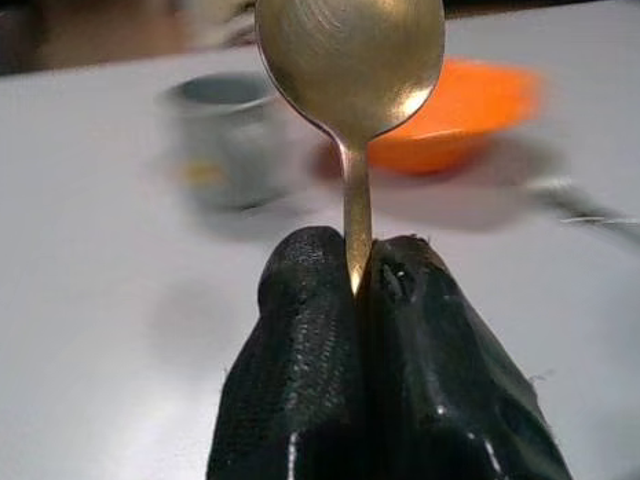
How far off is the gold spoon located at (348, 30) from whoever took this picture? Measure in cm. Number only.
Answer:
11.7
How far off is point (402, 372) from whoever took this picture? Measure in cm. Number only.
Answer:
6.4
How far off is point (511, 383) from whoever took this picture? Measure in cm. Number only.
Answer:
6.6
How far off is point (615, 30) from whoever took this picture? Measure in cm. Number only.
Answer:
84.1
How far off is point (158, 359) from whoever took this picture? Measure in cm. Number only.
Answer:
29.3
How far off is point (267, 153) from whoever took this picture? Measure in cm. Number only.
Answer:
39.9
